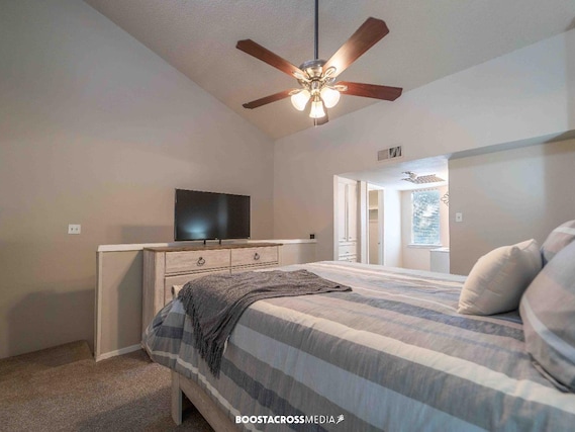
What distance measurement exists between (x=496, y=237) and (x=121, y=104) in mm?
4328

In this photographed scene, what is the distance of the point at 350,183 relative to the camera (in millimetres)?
4217

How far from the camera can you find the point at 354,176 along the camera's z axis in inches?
159

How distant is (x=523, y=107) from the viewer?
2.45m

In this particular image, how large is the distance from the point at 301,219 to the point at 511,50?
3.01m

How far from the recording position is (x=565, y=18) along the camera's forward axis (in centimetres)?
215

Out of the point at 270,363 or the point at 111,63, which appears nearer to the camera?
the point at 270,363

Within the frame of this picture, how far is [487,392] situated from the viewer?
0.59 m

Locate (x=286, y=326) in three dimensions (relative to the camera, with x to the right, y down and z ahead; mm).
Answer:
(-3, 403, 1017)

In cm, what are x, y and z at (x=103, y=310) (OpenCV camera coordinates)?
(-164, 84, 250)

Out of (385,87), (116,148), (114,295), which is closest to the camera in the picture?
(385,87)

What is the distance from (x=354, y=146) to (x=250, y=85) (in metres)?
1.56

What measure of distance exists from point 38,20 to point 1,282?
256 centimetres

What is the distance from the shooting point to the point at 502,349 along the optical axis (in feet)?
2.34

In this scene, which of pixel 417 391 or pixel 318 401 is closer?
pixel 417 391

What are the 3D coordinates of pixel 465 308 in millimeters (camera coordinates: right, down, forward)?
(638, 330, 989)

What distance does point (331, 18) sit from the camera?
2492 millimetres

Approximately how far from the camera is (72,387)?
79.7 inches

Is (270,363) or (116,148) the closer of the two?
(270,363)

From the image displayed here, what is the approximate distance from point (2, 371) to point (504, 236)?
463 cm

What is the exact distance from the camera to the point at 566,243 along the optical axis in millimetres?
911

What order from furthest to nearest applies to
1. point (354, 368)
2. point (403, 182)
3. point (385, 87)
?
point (403, 182), point (385, 87), point (354, 368)

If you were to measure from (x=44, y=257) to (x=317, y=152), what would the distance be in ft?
11.3
